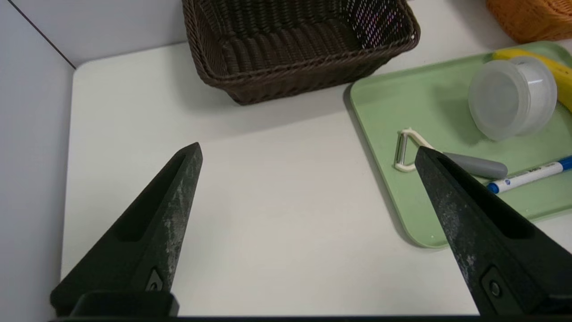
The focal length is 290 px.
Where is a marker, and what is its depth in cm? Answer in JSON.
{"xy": [551, 169], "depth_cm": 38.3}
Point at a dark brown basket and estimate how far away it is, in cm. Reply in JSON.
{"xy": [279, 48], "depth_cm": 48.9}
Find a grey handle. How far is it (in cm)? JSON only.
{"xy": [479, 167], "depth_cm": 37.9}
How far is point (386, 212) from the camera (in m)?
0.38
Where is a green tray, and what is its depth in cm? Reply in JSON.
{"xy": [414, 99], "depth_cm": 45.0}
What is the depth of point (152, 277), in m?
0.08
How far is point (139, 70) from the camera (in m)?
0.48
